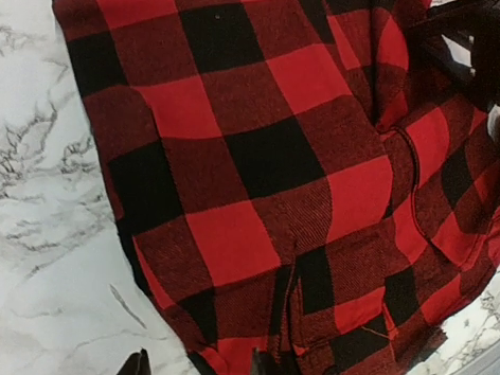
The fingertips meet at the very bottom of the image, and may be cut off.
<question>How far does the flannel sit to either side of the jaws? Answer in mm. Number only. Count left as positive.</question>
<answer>-54</answer>
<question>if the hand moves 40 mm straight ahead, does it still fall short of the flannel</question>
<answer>yes</answer>
